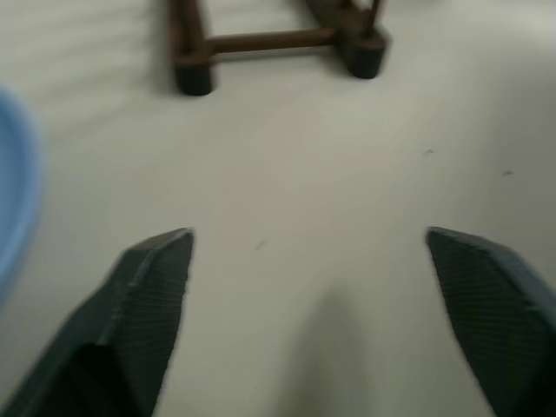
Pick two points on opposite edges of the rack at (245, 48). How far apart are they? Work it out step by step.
Physical span ≈ 12.7 cm
Edges: (169, 48), (387, 48)
Apparent span = 387 - 169 = 218 px
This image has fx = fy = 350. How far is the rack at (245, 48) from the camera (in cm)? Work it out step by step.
Depth = focal length * physical span / apparent span = 350 * 12.7 / 218 = 20.4 cm
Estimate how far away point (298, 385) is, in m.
0.109
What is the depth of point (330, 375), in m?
0.111
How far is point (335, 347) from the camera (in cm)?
11.7
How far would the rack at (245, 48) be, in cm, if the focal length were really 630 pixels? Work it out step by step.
Depth = focal length * physical span / apparent span = 630 * 12.7 / 218 = 36.7 cm
